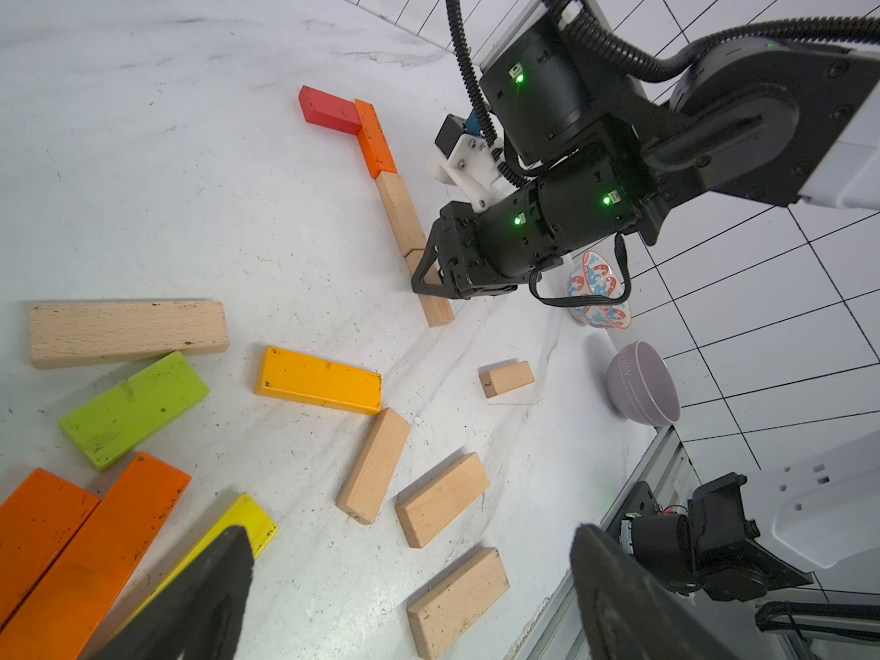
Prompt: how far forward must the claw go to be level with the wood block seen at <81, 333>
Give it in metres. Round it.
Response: 0.11 m in the pointing direction.

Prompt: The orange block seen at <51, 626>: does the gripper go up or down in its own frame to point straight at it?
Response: You'd move down.

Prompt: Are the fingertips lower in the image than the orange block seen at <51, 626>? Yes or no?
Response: No.

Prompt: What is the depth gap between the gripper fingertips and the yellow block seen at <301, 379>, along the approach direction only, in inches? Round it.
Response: 6 in.

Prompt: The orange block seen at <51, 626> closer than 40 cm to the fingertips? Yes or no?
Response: yes

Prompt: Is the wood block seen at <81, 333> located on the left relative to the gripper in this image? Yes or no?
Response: yes

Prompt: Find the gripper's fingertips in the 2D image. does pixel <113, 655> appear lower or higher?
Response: In the 2D image, pixel <113, 655> appears lower than the gripper's fingertips.

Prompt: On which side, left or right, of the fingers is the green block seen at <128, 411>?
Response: Left!

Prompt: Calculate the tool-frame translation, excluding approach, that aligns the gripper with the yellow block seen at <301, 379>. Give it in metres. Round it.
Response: Go 0.07 m left and 0.05 m down.

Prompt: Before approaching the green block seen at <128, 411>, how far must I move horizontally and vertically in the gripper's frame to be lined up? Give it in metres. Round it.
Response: You'd move 0.14 m left and 0.03 m down.

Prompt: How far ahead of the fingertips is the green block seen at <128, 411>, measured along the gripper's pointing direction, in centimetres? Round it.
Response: Approx. 9 cm.

